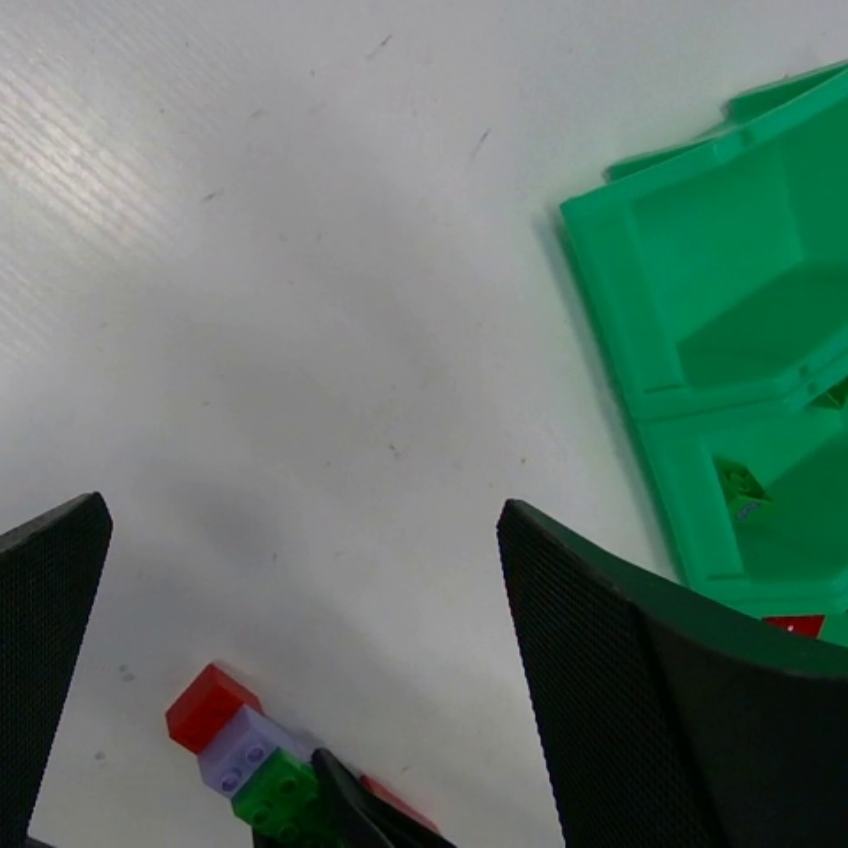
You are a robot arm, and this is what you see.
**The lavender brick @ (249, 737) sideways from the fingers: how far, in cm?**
Just about 2.8cm to the left.

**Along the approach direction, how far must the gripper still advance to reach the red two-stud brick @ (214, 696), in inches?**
Roughly 0.9in.

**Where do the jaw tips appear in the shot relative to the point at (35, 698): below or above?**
The jaw tips appear above the point at (35, 698) in the shot.

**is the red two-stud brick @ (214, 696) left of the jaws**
yes

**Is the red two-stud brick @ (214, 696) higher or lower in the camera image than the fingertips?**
In the camera image, the red two-stud brick @ (214, 696) appears lower than the fingertips.

